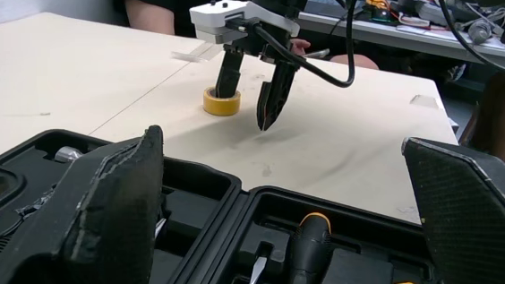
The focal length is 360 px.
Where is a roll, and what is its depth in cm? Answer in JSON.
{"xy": [219, 101], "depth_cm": 45.6}
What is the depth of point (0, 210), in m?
0.25
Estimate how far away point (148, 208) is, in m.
0.08
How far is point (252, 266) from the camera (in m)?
0.23
